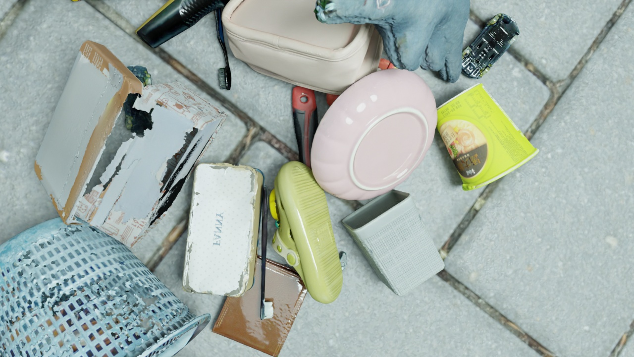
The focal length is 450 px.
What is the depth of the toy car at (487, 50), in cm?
66.8
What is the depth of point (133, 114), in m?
0.584
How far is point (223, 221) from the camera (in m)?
0.566
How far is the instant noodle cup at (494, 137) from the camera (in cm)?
63.6
